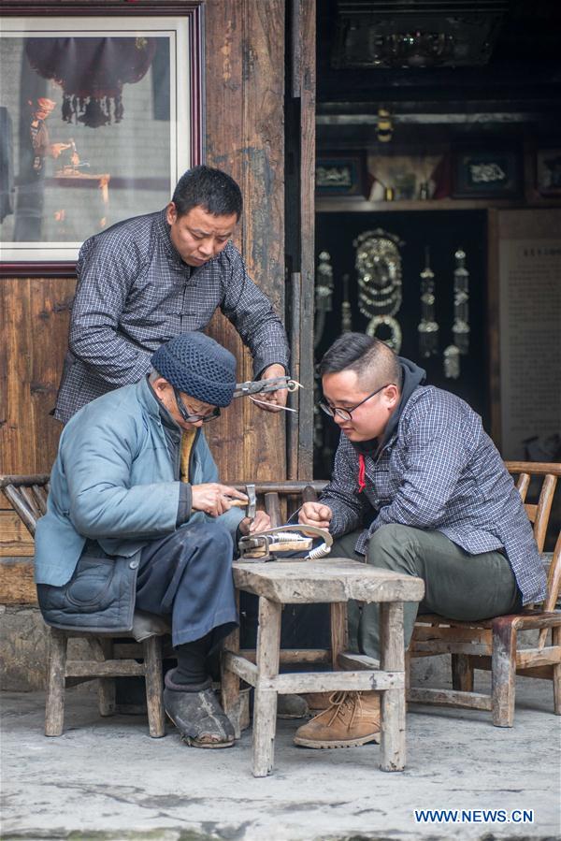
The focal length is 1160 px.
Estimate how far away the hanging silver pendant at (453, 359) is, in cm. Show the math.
Edge pixels: (452, 344), (452, 379)
Physical size ≈ 25.8 cm
Apparent size = 379 - 344 = 35 px
Distance from the camera = focal length × physical size / apparent size = 1160 × 25.8 / 35 = 855.1 cm
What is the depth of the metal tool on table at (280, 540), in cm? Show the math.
Edge pixels: (238, 543), (332, 541)
Physical size ≈ 31.1 cm
Apparent size = √((332 - 238)² + (543 - 541)²) = 94 px
Distance from the camera = focal length × physical size / apparent size = 1160 × 31.1 / 94 = 383.8 cm
